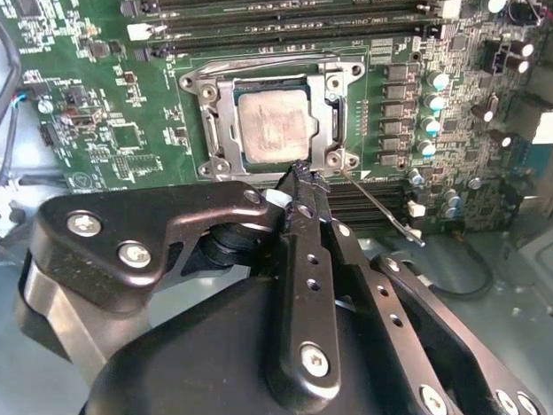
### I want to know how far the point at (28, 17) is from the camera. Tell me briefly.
I'd say 18.0 cm.

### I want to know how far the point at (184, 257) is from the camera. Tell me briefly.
I'd say 9.6 cm.

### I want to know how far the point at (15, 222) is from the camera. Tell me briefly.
I'd say 26.5 cm.

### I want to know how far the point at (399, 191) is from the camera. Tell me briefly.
I'd say 23.0 cm.

